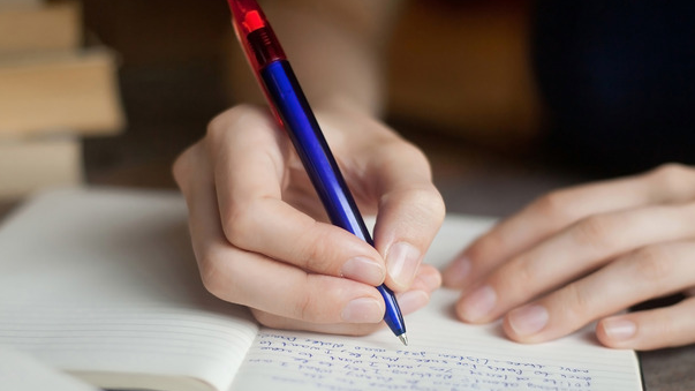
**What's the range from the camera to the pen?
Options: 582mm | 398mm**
398mm

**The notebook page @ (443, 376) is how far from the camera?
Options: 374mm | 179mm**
374mm

